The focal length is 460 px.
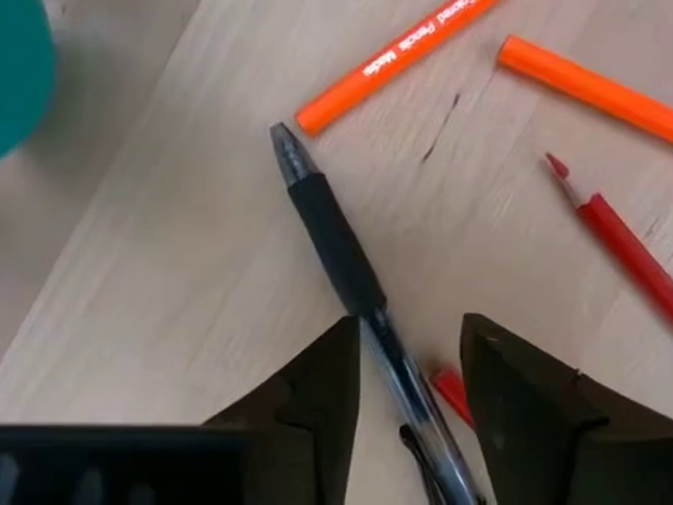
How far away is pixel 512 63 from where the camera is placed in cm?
11.7

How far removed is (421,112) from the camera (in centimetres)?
12.1

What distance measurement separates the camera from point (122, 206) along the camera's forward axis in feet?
0.406

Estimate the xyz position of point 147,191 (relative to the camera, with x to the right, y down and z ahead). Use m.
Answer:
(-0.050, -0.016, 0.124)

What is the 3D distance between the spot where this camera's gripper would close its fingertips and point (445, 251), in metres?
0.028

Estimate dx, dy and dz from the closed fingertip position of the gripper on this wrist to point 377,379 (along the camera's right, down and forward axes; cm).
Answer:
(-0.4, 1.4, 1.5)

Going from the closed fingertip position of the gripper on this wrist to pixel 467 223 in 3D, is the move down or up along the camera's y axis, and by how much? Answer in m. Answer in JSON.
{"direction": "up", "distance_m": 0.028}

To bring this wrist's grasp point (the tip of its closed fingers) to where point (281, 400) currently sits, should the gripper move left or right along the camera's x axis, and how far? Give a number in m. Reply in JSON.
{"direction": "left", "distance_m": 0.023}

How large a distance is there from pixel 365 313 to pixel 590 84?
84mm

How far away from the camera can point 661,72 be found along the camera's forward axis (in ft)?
0.389

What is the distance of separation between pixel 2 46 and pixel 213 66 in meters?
0.045

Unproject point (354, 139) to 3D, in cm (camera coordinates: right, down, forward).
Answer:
(0.5, -3.0, 12.2)

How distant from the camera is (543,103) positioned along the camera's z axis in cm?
12.0

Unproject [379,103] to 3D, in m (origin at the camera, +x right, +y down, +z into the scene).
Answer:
(0.012, -0.040, 0.121)

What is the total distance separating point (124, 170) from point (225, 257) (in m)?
0.035

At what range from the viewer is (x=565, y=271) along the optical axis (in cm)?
12.1

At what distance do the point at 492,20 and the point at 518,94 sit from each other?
21mm

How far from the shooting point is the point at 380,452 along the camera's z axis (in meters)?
0.124

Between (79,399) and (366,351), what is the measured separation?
7.9cm

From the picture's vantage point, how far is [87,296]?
12.5cm

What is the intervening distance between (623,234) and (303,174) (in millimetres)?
86

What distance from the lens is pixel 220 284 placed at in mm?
124
